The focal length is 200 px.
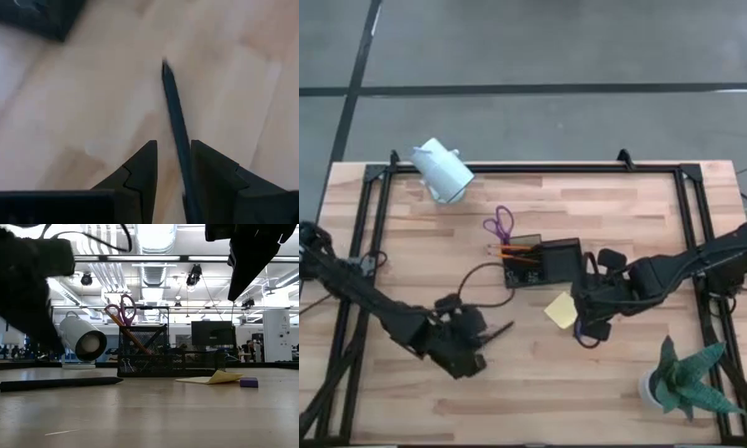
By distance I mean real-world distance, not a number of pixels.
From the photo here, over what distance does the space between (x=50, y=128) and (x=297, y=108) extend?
19.5 centimetres

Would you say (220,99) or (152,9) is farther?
(152,9)

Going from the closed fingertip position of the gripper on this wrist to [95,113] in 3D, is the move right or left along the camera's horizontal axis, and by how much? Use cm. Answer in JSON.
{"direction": "left", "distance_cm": 5.6}

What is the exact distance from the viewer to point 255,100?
16.0cm

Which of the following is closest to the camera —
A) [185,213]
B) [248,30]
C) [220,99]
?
[185,213]

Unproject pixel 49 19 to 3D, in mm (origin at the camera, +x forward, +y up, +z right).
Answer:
(160, 72, -78)

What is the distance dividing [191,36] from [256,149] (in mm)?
109

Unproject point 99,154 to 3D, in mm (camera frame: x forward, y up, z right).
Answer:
(148, -31, -36)

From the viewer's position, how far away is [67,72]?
0.553 ft

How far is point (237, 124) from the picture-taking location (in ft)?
0.51

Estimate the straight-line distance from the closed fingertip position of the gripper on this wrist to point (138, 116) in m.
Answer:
0.06

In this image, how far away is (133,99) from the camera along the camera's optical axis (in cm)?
16.1

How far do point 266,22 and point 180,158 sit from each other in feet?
0.50

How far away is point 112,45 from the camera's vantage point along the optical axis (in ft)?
0.58

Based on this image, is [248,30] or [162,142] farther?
[248,30]

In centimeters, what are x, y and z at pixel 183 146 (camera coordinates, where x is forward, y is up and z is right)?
(14.5, -2.5, 2.5)

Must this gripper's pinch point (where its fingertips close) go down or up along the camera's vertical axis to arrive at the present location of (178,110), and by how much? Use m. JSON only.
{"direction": "up", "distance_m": 0.022}

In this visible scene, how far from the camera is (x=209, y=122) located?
0.509 feet

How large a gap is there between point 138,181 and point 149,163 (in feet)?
0.05

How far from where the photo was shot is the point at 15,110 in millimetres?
159

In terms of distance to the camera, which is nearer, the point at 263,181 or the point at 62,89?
the point at 263,181

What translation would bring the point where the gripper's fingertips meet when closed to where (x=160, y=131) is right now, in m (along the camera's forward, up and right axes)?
(0.044, 0.006, -0.006)

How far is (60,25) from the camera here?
16.6 cm

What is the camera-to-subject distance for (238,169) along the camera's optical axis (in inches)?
2.76

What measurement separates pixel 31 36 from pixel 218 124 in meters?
0.18

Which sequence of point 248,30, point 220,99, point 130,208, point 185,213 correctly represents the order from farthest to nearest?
point 248,30 → point 220,99 → point 185,213 → point 130,208

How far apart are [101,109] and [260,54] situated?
5.70 inches
